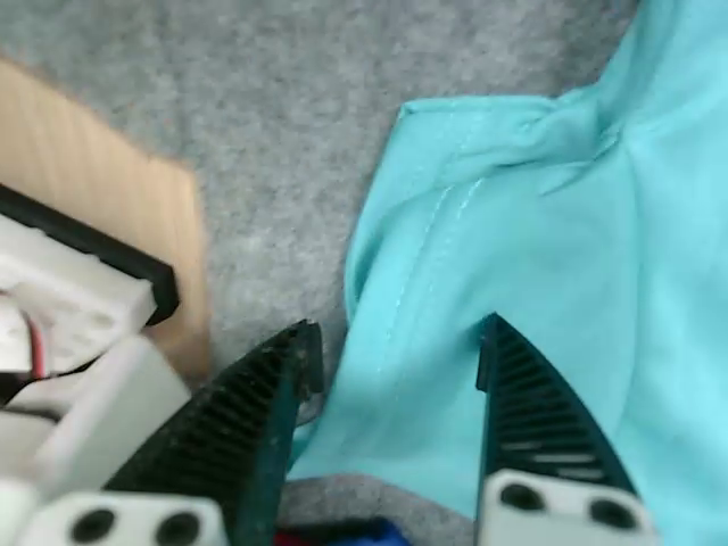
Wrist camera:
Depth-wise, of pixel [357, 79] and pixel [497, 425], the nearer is pixel [497, 425].
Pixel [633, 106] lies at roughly 11.8 cm from the camera.
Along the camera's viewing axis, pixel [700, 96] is 11.7 cm out.
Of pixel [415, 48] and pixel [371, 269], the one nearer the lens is pixel [415, 48].
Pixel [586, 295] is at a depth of 13.8 cm.
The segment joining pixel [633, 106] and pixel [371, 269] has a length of 7.3 cm.
